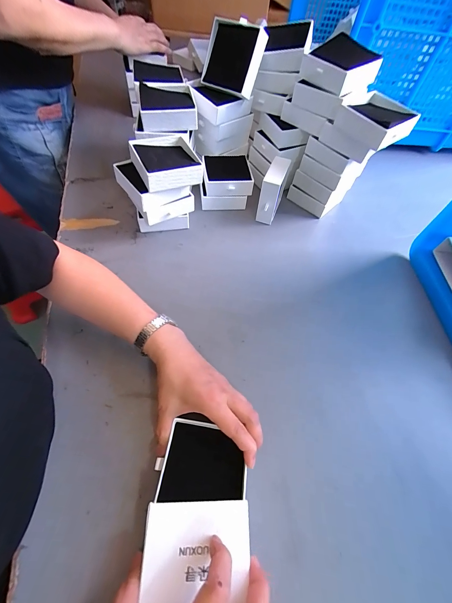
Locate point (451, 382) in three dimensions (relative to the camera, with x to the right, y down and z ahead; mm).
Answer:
(323, 116, 385)

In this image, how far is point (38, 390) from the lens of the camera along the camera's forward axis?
247 millimetres

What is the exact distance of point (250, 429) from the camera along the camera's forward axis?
28.4 centimetres

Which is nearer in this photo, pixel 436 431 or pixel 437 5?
pixel 436 431

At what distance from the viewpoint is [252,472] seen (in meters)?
0.31

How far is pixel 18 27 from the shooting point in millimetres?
404

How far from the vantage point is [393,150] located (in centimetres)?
72.8

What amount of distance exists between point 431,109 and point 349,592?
946 mm

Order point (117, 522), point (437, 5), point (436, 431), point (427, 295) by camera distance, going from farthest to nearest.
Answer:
point (437, 5) → point (427, 295) → point (436, 431) → point (117, 522)

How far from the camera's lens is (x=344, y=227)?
1.781 ft

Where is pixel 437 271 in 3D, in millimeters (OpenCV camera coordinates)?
(374, -54, 475)

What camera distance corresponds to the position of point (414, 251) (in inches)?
19.70

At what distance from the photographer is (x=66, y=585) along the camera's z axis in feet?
0.81

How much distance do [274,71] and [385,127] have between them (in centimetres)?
23.0

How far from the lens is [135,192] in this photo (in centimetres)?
40.9

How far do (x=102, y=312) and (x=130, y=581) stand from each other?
245 millimetres

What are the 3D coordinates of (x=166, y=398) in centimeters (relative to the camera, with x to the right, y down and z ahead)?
(-6.5, 10.5, 29.2)

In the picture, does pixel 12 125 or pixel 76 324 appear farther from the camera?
pixel 12 125

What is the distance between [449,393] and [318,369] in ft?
0.61

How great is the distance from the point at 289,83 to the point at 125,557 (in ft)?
2.27

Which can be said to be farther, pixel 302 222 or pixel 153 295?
pixel 302 222

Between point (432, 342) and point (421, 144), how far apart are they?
62.6 cm

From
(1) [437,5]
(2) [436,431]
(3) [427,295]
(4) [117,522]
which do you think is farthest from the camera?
(1) [437,5]
